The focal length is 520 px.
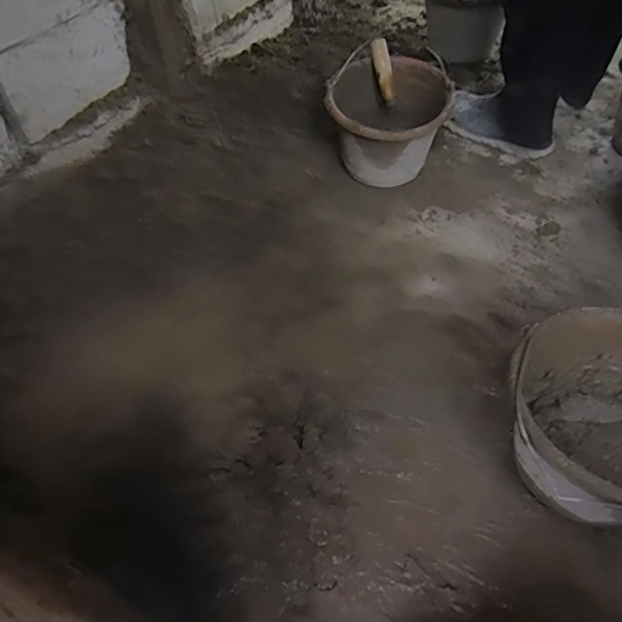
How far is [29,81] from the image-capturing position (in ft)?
3.079

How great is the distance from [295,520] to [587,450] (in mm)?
328

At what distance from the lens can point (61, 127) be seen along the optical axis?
102.5 cm

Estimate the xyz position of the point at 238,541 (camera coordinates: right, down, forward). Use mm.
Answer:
(-81, 256, 581)

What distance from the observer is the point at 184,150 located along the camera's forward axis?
105.4 cm

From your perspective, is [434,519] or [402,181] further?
[402,181]

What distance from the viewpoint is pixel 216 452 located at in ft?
2.070

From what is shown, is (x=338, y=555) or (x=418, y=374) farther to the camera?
(x=418, y=374)

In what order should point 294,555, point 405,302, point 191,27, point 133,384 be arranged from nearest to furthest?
point 294,555
point 133,384
point 405,302
point 191,27

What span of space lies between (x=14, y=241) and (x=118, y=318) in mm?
324

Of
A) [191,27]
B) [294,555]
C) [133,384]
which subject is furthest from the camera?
[191,27]

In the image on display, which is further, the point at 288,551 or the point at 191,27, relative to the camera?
the point at 191,27

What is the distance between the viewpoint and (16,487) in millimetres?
656

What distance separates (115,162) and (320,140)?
43.1 cm

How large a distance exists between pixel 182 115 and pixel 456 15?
28.85 inches

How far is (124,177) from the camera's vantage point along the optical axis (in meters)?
1.037

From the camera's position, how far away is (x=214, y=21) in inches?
50.67

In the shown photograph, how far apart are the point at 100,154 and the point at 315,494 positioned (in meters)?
0.868

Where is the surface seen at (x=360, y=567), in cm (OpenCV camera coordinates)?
(5.5, 28.6, 58.4)

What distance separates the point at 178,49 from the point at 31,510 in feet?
3.360

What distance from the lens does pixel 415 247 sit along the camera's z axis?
3.003ft

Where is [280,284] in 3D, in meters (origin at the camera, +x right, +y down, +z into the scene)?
(-0.050, -0.044, 0.856)

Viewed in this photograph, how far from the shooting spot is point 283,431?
24.59 inches
